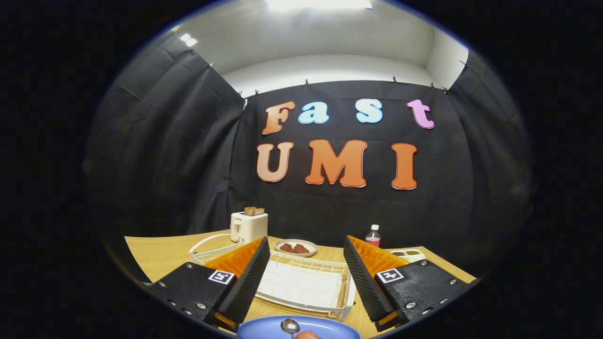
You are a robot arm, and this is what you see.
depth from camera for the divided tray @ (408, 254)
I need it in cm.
Looks like 47.3 cm.

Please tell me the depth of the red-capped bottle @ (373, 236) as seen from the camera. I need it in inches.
18.9 in from the camera.

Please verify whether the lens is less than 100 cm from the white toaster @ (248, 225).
yep

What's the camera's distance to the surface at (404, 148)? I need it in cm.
It's about 75.2 cm away.

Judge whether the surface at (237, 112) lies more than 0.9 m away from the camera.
yep

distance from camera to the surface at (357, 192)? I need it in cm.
Close to 78.5 cm.

